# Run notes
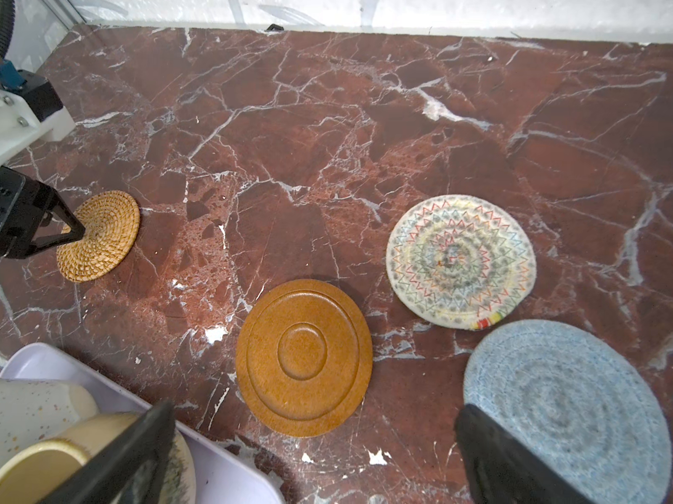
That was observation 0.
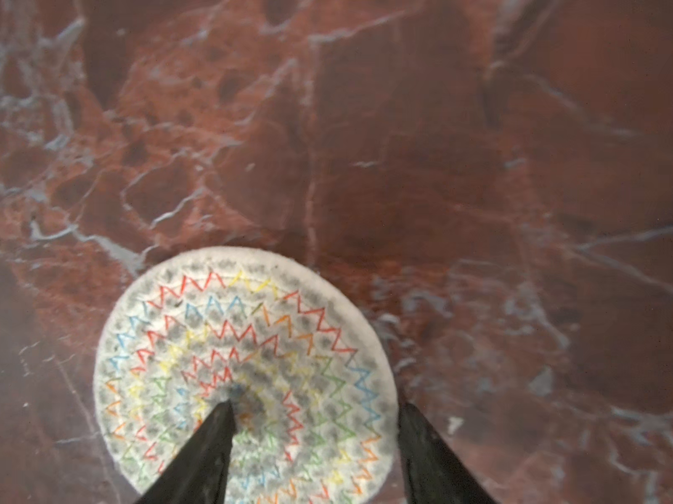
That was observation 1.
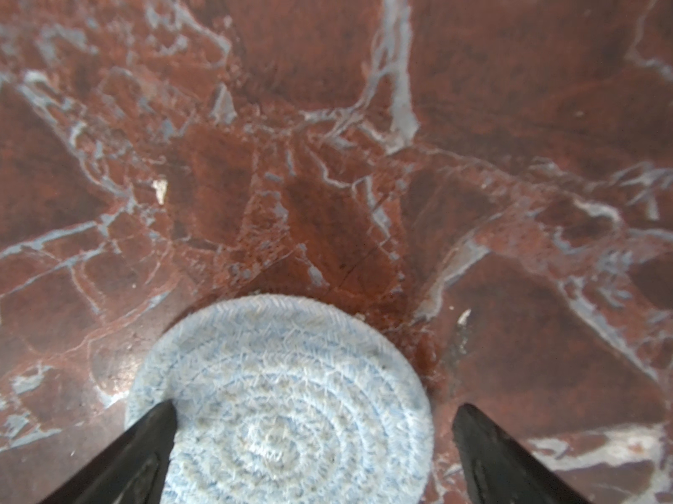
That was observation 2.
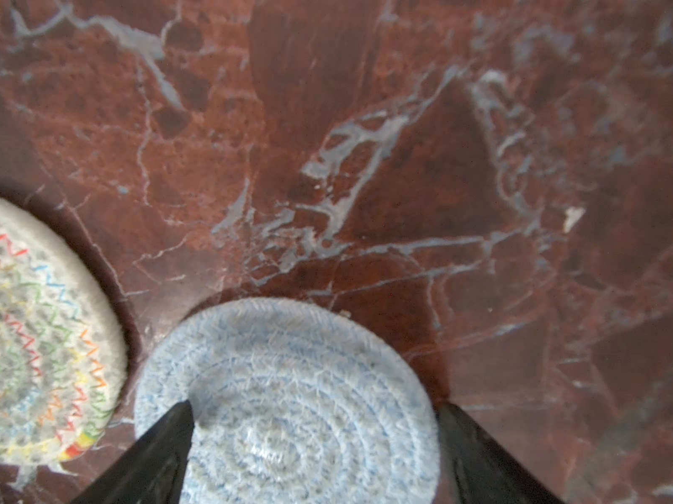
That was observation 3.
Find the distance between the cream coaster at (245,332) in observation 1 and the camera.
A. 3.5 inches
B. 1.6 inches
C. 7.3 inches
A

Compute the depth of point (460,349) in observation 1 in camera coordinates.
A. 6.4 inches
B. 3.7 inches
B

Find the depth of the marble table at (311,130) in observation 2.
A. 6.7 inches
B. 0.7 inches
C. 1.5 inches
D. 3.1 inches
D

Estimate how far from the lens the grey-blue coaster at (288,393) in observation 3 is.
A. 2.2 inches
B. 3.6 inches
B

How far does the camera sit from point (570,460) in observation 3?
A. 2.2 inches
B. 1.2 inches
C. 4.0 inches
C

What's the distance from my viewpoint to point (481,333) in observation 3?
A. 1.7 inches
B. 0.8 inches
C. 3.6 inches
C

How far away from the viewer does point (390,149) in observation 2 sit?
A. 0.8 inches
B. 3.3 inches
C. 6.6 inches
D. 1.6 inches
B

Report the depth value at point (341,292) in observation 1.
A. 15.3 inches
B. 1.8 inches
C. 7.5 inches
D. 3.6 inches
D

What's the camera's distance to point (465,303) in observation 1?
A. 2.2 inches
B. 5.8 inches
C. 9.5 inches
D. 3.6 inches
D

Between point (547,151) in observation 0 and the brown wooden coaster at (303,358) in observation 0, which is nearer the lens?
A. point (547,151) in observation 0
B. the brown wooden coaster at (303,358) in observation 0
B

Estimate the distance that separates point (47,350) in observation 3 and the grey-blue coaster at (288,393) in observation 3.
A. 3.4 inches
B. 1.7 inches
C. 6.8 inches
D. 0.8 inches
A

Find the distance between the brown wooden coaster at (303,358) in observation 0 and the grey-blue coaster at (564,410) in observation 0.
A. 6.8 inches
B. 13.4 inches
A

